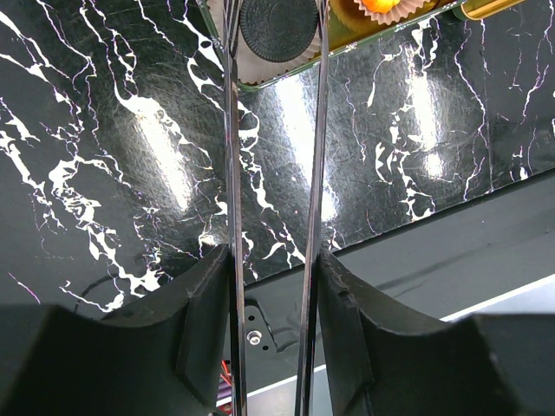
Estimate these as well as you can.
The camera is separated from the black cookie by 147mm.
